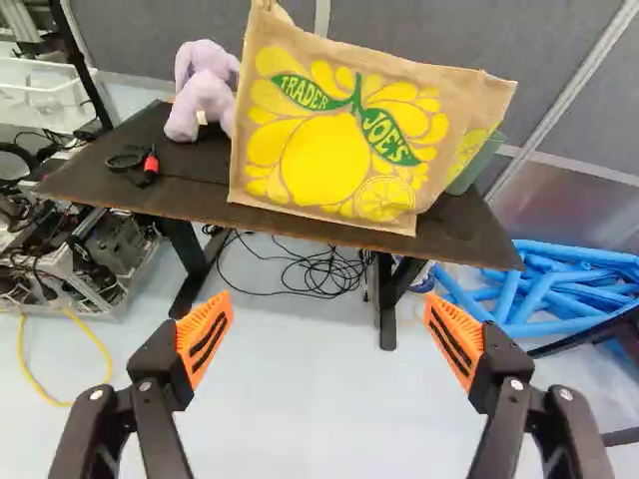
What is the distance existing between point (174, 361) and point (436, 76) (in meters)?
0.51

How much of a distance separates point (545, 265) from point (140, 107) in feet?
6.78

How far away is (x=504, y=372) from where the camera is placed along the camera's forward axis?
113 mm

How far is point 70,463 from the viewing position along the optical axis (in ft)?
0.25

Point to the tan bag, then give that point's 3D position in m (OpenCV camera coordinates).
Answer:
(329, 139), at (0.001, -0.217, 0.467)

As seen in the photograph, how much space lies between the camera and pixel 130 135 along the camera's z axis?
64.6 centimetres

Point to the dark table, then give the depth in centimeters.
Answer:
(121,199), 50.3 centimeters

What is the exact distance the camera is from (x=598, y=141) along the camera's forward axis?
940 millimetres

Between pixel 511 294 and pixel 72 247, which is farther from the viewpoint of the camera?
pixel 511 294

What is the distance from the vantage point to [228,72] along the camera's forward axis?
0.66 m

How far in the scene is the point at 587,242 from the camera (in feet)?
4.31

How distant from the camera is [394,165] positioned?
476 mm

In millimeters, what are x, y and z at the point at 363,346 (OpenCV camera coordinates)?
(148, 417, 1031)

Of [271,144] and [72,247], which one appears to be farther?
[72,247]

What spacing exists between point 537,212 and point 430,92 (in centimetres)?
121.5

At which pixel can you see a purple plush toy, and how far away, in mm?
(203,91), 620 mm

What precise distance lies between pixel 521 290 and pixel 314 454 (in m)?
1.21

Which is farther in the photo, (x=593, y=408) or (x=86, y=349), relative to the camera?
(x=593, y=408)

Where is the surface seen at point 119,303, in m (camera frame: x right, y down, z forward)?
(-0.794, 0.202, 0.888)

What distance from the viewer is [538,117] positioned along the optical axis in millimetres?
904
